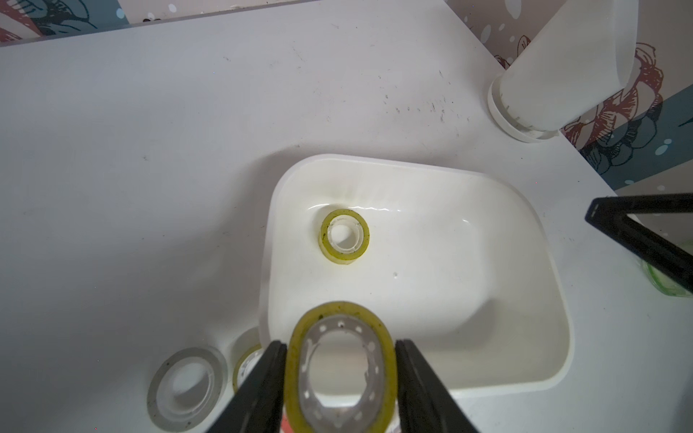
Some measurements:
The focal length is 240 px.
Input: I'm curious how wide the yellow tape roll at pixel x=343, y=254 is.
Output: 1.9 inches
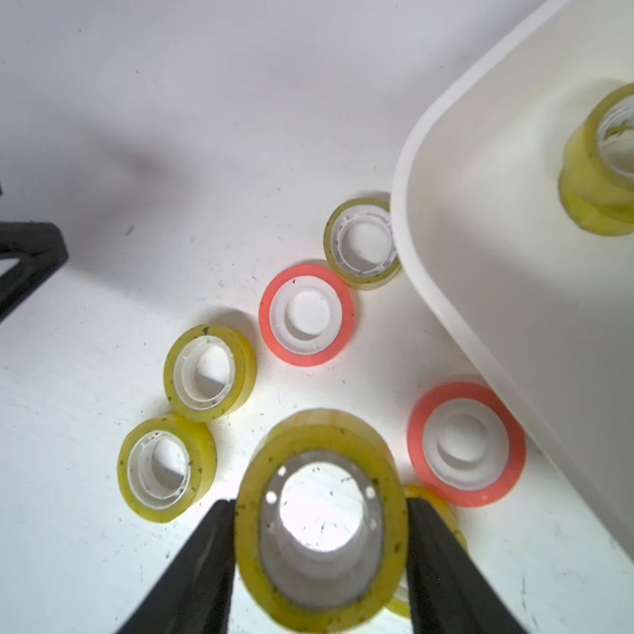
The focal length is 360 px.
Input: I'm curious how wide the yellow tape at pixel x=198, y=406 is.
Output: 1.9 inches
